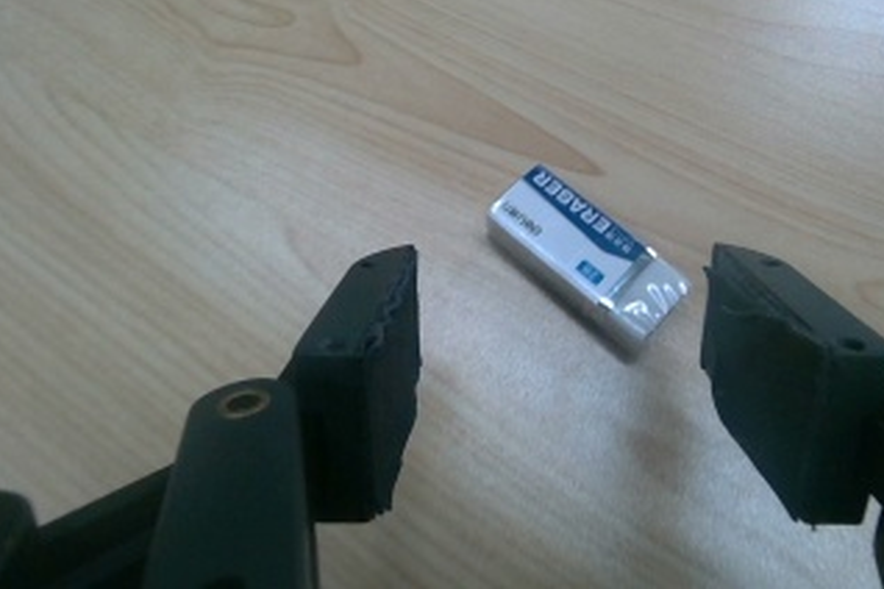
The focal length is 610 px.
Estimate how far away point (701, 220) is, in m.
0.141
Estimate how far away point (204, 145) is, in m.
0.151
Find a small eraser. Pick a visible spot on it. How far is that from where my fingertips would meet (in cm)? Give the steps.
Where the fingertips would meet: at (558, 290), depth ≈ 11.2 cm
Small eraser: at (574, 248), depth ≈ 12.6 cm
Ahead = object depth - fingertip depth = 12.6 - 11.2 = 1.4 cm
Right of the fingertips ≈ 0.4 cm
Down from the fingertips ≈ -0.8 cm
Total distance = √(ahead² + right² + down²) = √(1.4² + 0.4² + (-0.8)²) = 1.7 cm
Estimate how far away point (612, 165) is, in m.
0.148
